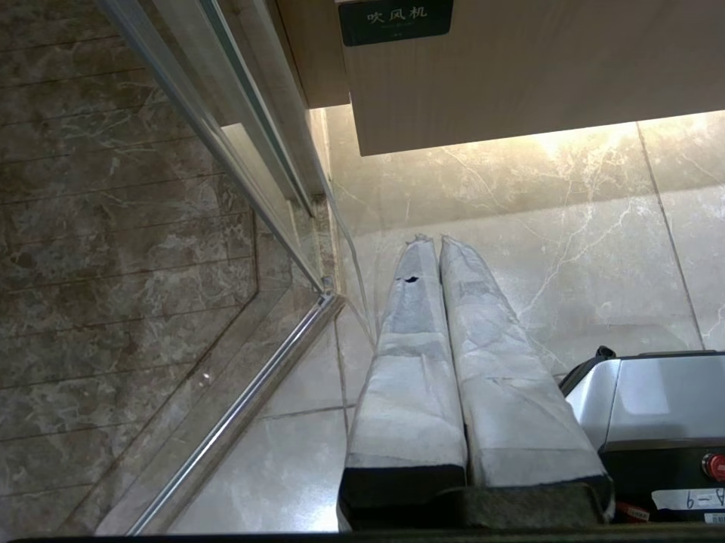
- depth at pixel (422, 184): 0.87 metres
- spatial distance pixel (422, 184) to pixel (329, 371): 0.36 metres
- pixel (17, 235) distance from pixel (312, 142): 0.56 metres
- distance camera to pixel (198, 345): 0.79 metres
- pixel (312, 142) range from camera: 0.68 metres
- viewer distance to pixel (7, 367): 0.80 metres
- pixel (533, 292) depth value: 0.80 metres
- pixel (329, 371) depth: 0.79 metres
